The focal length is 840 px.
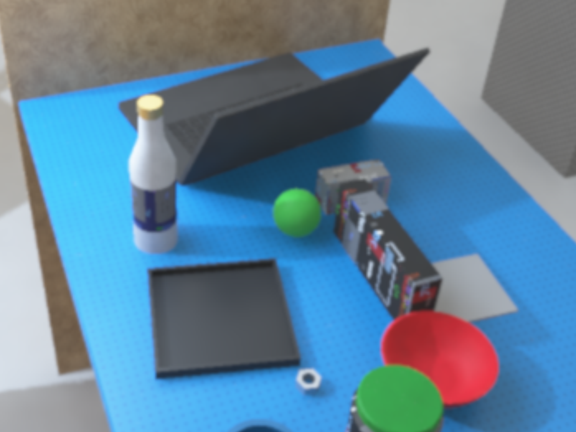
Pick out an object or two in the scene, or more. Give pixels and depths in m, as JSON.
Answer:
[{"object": "laptop", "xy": [268, 116], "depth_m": 1.133}, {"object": "tile", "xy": [471, 291], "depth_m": 1.126}, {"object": "bottle", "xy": [154, 182], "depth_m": 1.052}]

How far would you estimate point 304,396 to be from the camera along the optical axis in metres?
0.99

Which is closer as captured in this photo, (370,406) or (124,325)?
(370,406)

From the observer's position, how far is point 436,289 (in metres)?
1.03

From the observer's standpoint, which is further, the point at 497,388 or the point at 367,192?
the point at 367,192

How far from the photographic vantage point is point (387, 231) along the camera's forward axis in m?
1.07

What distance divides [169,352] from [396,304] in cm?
28.7

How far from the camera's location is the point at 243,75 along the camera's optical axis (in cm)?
146.2

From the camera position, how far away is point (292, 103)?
3.707 feet

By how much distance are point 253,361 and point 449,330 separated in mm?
242

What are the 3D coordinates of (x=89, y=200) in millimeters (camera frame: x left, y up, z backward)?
(290, 22, -1209)

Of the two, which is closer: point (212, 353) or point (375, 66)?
point (212, 353)

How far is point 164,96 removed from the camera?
55.04 inches

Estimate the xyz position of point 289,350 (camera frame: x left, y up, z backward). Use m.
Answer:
(-0.001, -0.163, -1.030)

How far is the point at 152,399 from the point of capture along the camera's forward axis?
966 mm

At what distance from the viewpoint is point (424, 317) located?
3.414 ft

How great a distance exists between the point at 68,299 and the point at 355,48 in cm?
78.1

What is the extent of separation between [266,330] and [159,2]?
619mm
